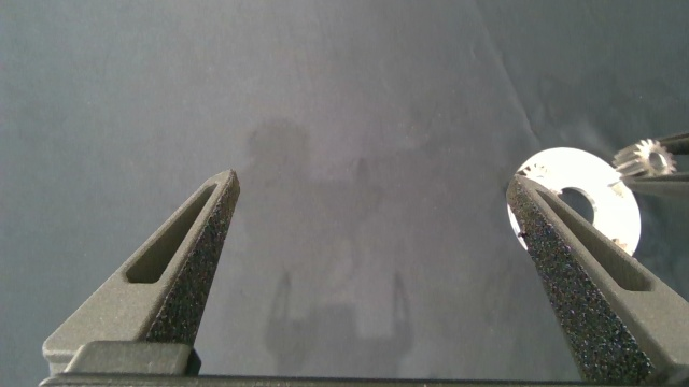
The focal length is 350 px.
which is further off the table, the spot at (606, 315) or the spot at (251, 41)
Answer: spot at (606, 315)
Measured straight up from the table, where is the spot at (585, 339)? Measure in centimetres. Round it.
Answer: 26
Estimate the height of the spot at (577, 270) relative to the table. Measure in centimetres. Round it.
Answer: 26
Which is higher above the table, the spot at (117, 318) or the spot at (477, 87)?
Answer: spot at (117, 318)
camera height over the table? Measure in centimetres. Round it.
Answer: 34
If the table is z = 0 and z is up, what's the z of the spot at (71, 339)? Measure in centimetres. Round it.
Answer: 27
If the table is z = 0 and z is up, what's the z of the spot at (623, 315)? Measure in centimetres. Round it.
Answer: 27
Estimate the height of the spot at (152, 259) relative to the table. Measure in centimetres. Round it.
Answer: 26
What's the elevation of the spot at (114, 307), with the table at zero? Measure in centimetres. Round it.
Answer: 27
